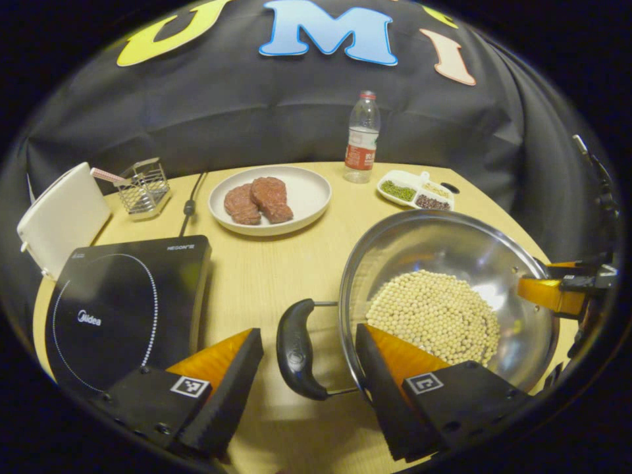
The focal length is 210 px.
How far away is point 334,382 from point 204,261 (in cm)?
18.9

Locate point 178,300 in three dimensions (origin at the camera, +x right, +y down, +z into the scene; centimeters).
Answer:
(-12.2, 6.4, 14.9)

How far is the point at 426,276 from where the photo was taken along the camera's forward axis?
0.234 m

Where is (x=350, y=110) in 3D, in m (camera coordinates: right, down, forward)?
(0.091, -0.354, 0.430)

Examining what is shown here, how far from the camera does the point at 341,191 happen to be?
40.3 cm

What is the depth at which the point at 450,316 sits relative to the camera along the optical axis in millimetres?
188

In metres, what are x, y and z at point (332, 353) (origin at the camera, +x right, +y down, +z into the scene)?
(0.018, 0.130, 0.176)

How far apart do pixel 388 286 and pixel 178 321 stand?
0.704ft

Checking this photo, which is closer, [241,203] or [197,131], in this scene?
[241,203]

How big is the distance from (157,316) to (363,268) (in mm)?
195

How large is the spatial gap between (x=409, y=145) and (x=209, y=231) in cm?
56.8

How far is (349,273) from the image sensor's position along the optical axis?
0.153 metres

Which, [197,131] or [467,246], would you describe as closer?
[467,246]

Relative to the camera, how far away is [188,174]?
0.453 metres

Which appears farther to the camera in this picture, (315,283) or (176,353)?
(315,283)

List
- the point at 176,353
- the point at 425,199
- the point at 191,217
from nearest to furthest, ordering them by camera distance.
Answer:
the point at 176,353
the point at 191,217
the point at 425,199

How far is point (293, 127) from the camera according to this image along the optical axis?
0.441m

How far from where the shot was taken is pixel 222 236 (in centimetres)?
28.7

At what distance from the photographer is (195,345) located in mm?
131

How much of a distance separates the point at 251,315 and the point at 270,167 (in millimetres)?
329

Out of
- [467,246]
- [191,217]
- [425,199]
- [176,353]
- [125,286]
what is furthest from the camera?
[425,199]

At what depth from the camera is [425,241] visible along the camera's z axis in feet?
0.761

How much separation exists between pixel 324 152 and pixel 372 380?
0.538m
